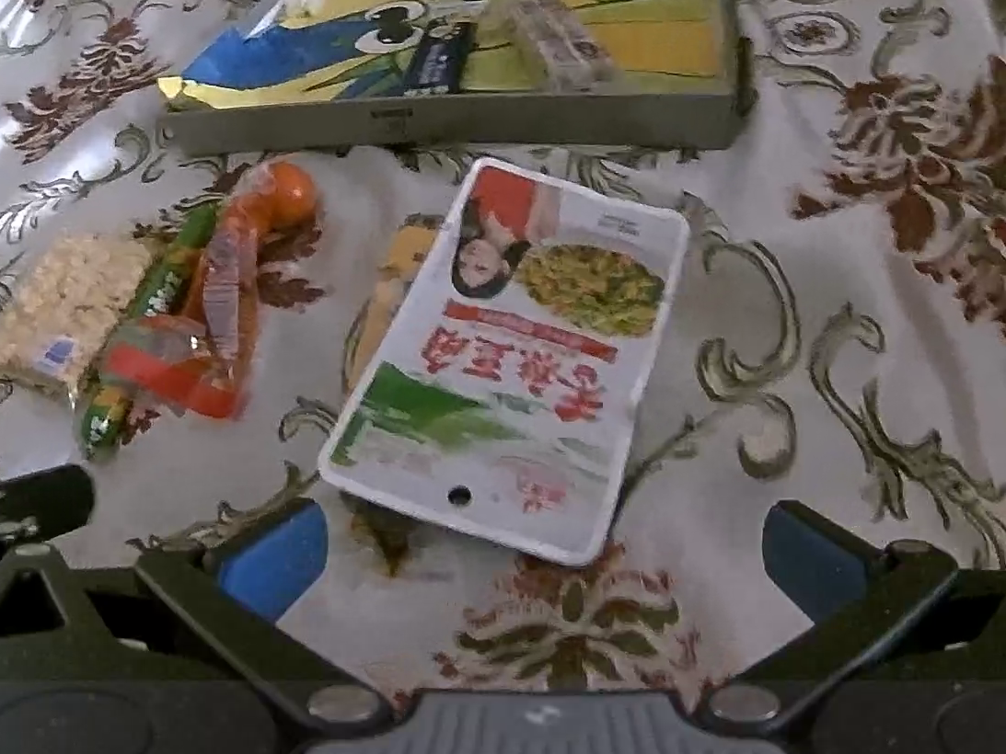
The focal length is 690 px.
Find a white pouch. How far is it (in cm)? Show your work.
Position in the image: (510, 359)
Opposite edges: (391, 318), (643, 396)
Span in pixels = sqrt((643 - 391)**2 + (396 - 318)**2) = 264 px
Real span ~ 9.9 cm
Distance = focal length * real span / span in pixels = 690 * 9.9 / 264 = 25.9 cm
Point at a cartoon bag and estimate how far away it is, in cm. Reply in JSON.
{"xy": [353, 47], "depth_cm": 46.2}
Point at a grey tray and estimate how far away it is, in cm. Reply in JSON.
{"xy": [537, 120], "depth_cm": 34.6}
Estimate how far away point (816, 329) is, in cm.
22.6
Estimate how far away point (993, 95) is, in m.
0.255
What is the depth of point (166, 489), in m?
0.239
